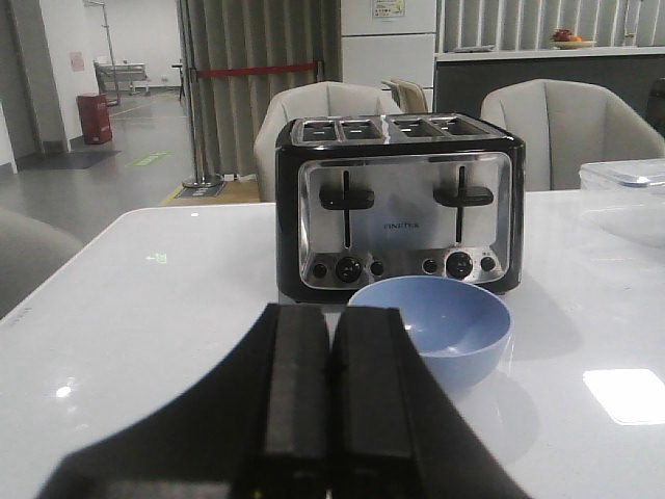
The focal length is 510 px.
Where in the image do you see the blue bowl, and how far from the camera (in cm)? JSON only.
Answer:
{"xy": [442, 325], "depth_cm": 46.9}

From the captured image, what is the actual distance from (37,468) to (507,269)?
1.439ft

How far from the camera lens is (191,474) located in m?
0.060

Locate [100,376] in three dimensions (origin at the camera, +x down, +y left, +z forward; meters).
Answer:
(0.131, 0.202, 0.446)

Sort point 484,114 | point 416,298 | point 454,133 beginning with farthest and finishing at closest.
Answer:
1. point 484,114
2. point 454,133
3. point 416,298

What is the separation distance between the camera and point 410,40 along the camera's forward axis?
3.258m

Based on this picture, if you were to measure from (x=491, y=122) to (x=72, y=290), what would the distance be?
3.570 ft

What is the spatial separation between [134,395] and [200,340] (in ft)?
0.285

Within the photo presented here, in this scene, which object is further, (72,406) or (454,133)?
(454,133)

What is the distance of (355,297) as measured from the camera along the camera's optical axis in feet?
1.457

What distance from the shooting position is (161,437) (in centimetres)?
6.6

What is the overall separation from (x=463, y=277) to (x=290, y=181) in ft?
0.664

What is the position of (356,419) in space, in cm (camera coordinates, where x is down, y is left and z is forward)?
(2.9, -0.4, 7.7)

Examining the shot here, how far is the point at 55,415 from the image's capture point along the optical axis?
40.1cm

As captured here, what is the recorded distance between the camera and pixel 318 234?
513mm

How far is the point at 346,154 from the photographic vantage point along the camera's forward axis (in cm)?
48.9

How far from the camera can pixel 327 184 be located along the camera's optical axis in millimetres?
496

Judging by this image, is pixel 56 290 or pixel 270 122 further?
pixel 270 122
